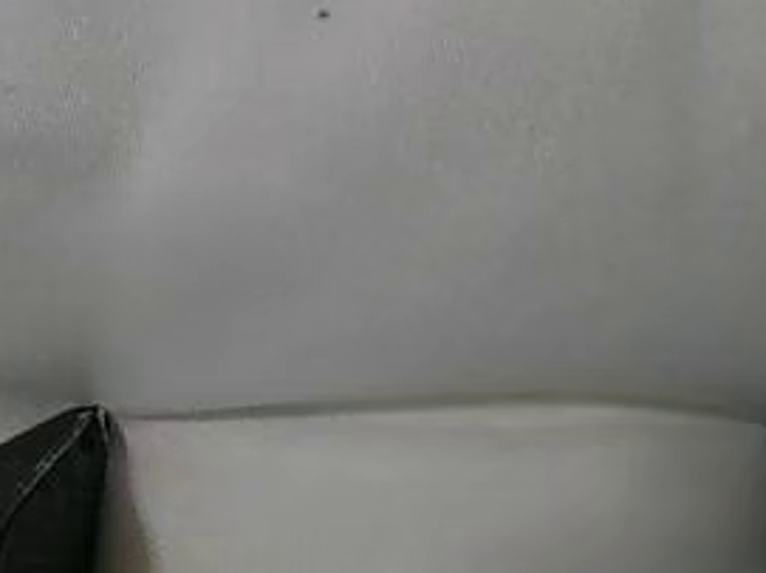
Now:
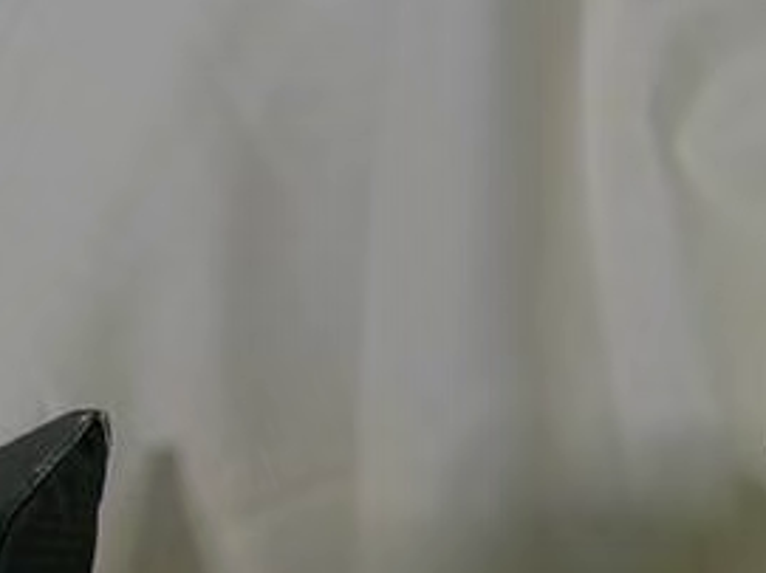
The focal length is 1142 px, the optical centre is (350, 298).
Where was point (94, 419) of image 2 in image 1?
on the gripper
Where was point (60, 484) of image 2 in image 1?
on the gripper
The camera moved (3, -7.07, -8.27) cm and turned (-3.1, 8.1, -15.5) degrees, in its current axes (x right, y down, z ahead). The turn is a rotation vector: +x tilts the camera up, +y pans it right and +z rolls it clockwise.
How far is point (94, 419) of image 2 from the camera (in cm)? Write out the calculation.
Same point in image 1: it moves with the camera, so can't triangulate
Estimated depth ≈ 10.3 cm
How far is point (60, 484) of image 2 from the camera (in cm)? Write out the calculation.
Same point in image 1: it moves with the camera, so can't triangulate
Estimated depth ≈ 9.3 cm
